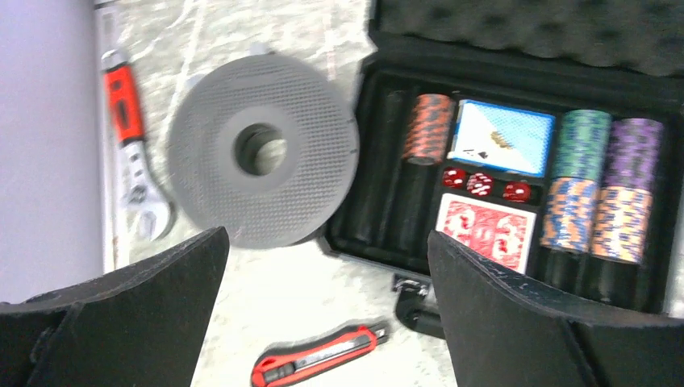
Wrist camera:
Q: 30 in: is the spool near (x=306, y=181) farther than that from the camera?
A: no
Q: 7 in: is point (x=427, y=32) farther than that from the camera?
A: yes
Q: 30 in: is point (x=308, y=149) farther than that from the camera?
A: no
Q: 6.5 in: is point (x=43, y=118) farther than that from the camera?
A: yes
